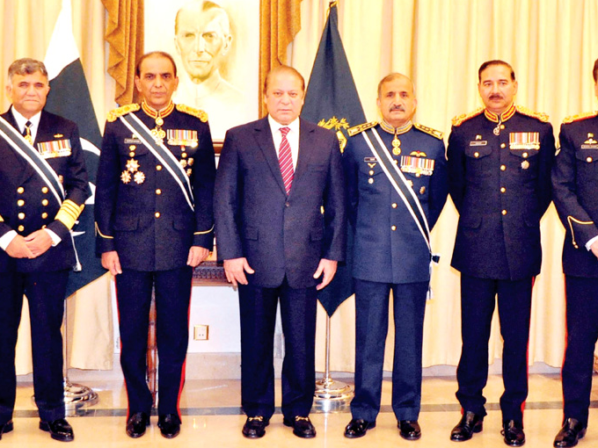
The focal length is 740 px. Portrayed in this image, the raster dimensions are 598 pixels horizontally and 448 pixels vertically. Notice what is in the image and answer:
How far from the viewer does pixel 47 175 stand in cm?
333

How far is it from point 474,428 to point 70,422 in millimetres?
1975

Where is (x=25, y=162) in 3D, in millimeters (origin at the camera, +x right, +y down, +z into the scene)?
(-1203, -274, 3297)

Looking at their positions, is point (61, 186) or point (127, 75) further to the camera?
point (127, 75)

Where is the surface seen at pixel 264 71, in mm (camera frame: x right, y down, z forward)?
(-210, -925, 4486)

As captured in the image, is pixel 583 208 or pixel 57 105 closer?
pixel 583 208

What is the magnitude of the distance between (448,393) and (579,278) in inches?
52.7

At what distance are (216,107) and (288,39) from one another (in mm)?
620

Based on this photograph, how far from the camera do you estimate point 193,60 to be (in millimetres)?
4642

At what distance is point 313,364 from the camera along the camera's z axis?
3500mm

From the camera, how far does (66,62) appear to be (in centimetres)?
414

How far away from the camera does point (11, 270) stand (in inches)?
129

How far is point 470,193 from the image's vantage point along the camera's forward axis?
11.1 feet

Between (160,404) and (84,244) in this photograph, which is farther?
(84,244)

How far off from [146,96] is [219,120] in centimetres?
126

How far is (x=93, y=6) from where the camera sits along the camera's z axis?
445 centimetres

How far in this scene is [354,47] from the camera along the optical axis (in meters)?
4.59

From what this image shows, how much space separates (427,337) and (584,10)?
2313mm

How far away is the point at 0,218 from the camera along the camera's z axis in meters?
3.22

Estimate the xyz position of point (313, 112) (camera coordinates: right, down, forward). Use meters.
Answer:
(0.08, -0.65, 4.29)

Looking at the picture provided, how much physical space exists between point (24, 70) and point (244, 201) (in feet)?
3.70
